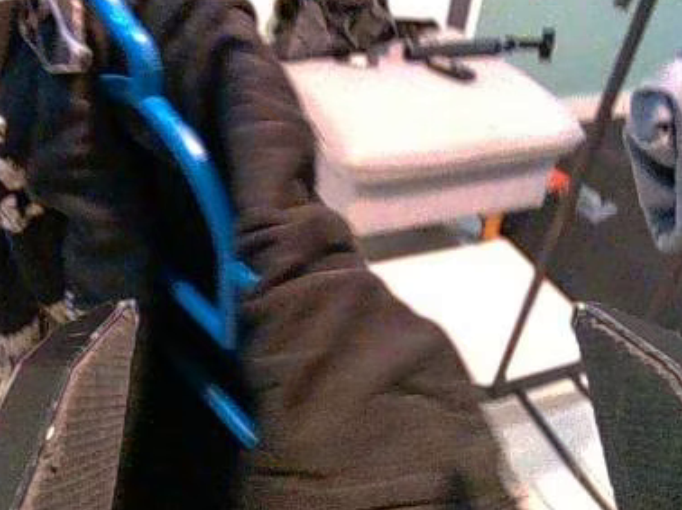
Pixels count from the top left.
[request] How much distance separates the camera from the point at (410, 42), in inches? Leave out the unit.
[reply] 43.2
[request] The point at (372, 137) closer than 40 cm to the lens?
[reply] no
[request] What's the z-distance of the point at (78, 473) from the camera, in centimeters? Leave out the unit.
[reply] 8.1
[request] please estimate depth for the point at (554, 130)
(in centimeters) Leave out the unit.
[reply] 101.8
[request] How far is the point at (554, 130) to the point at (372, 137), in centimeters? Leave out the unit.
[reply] 25.9
